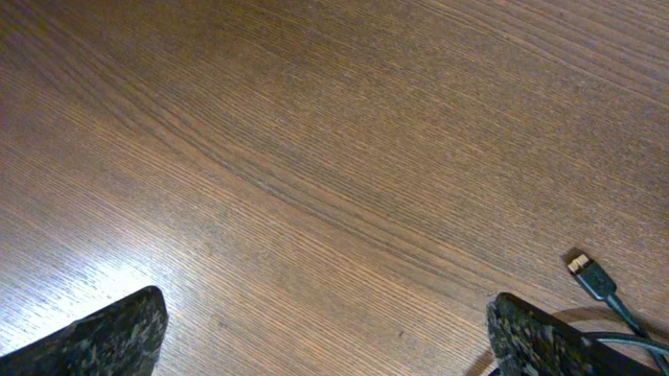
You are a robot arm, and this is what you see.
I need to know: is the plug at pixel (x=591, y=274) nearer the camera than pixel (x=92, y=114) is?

Yes.

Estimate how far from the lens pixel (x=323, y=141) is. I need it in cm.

Around 23.7 cm.

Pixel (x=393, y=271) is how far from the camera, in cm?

Around 22.4 cm.

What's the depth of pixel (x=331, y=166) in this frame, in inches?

Around 9.2 in.

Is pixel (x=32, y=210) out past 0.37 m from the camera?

No.

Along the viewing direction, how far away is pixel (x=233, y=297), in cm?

Around 23.6 cm.

